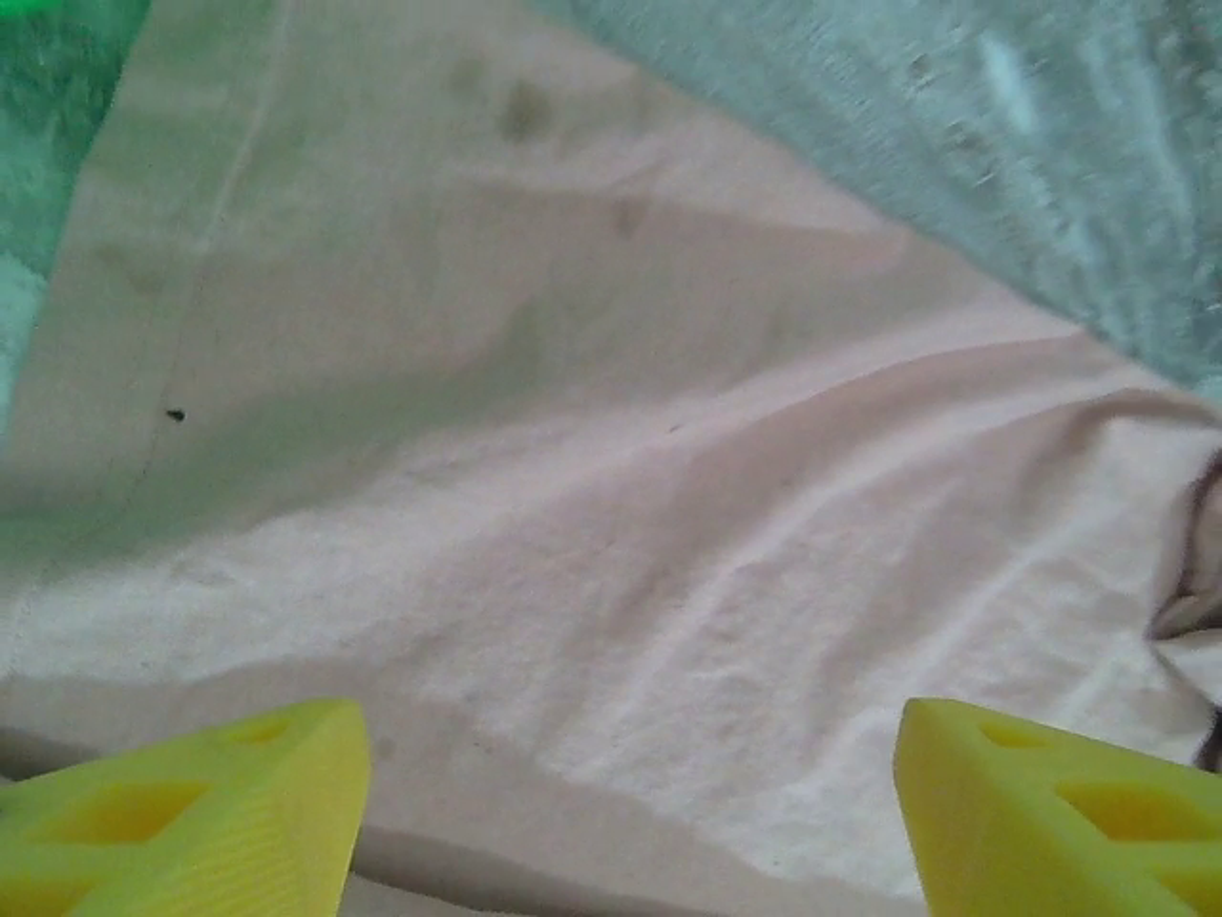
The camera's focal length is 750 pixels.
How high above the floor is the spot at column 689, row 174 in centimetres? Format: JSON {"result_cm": 0.0}
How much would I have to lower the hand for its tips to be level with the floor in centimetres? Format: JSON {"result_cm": 9.8}
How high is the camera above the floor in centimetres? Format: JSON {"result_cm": 18.1}
